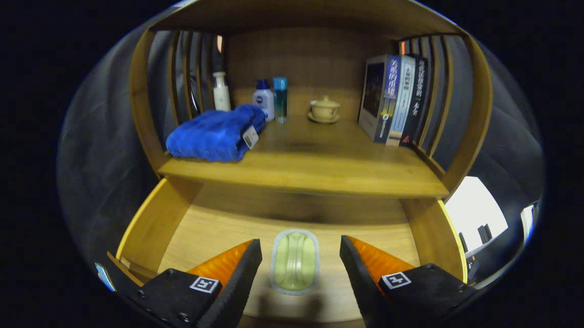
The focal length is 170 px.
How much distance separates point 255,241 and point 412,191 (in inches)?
9.43

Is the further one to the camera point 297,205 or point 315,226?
point 297,205

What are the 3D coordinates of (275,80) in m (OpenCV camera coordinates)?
(-0.048, -0.261, 0.404)

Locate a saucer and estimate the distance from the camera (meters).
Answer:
(322, 120), 0.455 meters

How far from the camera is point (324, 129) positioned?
432 mm

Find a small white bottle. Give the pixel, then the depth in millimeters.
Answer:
[264, 98], 441 millimeters

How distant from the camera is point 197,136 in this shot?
0.27m

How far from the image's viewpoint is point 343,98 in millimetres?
488

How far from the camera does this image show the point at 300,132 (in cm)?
41.2

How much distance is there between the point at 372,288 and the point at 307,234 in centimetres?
23.7

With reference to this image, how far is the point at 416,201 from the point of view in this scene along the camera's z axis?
27.2cm

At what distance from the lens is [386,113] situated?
1.039 feet

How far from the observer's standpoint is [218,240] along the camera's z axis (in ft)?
0.91

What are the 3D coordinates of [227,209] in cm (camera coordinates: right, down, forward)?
(-14.8, 11.6, 34.6)

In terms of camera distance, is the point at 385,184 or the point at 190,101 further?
the point at 190,101

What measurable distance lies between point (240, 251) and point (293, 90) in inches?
20.56

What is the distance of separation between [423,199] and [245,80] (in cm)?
62.6

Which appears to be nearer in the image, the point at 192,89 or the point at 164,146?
the point at 164,146

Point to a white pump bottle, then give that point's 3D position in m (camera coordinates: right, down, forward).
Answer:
(221, 91), at (-0.207, -0.247, 0.419)

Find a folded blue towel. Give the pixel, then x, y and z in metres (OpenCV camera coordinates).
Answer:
(215, 134), at (-0.134, -0.061, 0.271)

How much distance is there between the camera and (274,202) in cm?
36.5
